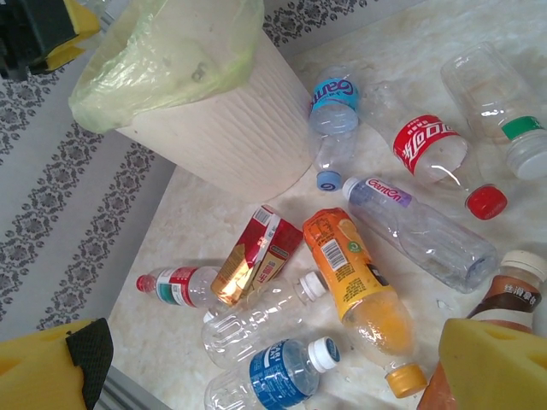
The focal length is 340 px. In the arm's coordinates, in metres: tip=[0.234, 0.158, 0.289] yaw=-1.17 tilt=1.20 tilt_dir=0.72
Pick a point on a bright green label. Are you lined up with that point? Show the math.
Bright green label: at (525, 124)
Going straight down, the gripper lands: below the picture
Error right in the picture ~ 0.117 m
Error up in the picture ~ 0.218 m
Picture right, in the arm's axes = (cos(yaw), sin(yaw)) = (cos(-1.17), sin(-1.17)) = (0.390, -0.921)
Picture up, in the arm's axes = (-sin(yaw), cos(yaw)) = (0.921, 0.390)
Move = error right * picture right + error up * picture up = 0.117 * (0.390, -0.921) + 0.218 * (0.921, 0.390) = (0.246, -0.023) m
New position = tip + move = (0.234, 0.158) + (0.246, -0.023) = (0.480, 0.135) m
Distance to move = sqrt(0.246**2 + (-0.023)**2) = 0.247 m
Lined up (within 0.02 m)? 0.247 >= 0.02, so no
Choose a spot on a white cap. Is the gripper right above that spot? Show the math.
White cap: at (323, 354)
Going straight down, the gripper lands: below the picture
Error right in the picture ~ -0.123 m
Error up in the picture ~ 0.055 m
Picture right, in the arm's axes = (cos(yaw), sin(yaw)) = (cos(-1.17), sin(-1.17)) = (0.390, -0.921)
Picture up, in the arm's axes = (-sin(yaw), cos(yaw)) = (0.921, 0.390)
Move = error right * picture right + error up * picture up = -0.123 * (0.390, -0.921) + 0.055 * (0.921, 0.390) = (0.003, 0.135) m
New position = tip + move = (0.234, 0.158) + (0.003, 0.135) = (0.237, 0.293) m
Distance to move = sqrt(0.003**2 + 0.135**2) = 0.135 m
Lined up (within 0.02 m)? 0.135 >= 0.02, so no
